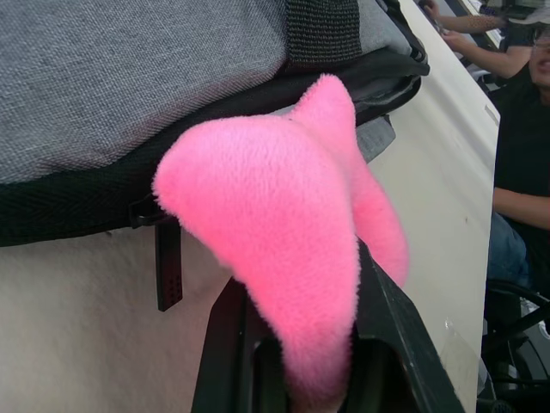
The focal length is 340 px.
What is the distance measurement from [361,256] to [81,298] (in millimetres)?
87

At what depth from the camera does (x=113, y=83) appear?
3.54 inches

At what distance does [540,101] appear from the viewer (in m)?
0.92

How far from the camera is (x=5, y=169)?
0.08m

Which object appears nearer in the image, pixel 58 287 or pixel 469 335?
pixel 58 287

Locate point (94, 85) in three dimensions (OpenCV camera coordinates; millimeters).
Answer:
(-47, -31, 88)

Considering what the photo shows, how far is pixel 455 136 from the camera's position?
388 mm

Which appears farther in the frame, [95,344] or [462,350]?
[462,350]

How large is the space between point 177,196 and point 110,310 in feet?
0.22

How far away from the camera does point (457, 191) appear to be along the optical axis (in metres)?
0.32

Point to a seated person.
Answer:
(524, 129)

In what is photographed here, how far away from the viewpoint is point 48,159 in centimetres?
8.2

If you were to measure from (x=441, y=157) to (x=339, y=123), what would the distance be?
0.27 meters

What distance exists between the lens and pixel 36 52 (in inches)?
3.23

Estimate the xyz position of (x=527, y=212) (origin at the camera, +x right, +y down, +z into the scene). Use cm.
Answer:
(65.4, 2.1, 86.0)

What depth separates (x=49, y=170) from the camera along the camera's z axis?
3.27 inches

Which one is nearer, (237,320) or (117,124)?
(237,320)
